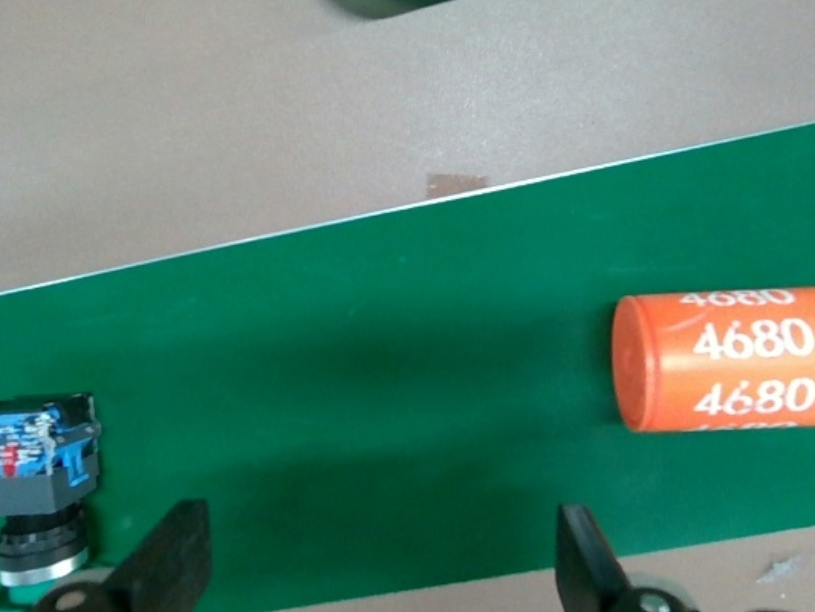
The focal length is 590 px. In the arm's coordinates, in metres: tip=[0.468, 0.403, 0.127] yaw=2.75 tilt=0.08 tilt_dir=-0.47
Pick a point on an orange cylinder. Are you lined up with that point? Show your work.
Orange cylinder: at (762, 358)
Going straight down, the gripper lands at: (410, 443)
Offset right in the picture ~ 0.110 m
Offset up in the picture ~ 0.041 m
Picture right, in the arm's axes = (cos(yaw), sin(yaw)) = (cos(2.75), sin(2.75)) = (-0.924, 0.382)
Picture up, in the arm's axes = (-sin(yaw), cos(yaw)) = (-0.382, -0.924)
Move = offset right * picture right + offset up * picture up = 0.110 * (-0.924, 0.382) + 0.041 * (-0.382, -0.924) = (-0.117, 0.004) m
Target = tip + move = (0.468, 0.403) + (-0.117, 0.004) = (0.351, 0.407) m
Distance to move = sqrt((-0.117)**2 + 0.004**2) = 0.117 m
Lined up (within 0.02 m)? 0.117 >= 0.02, so no
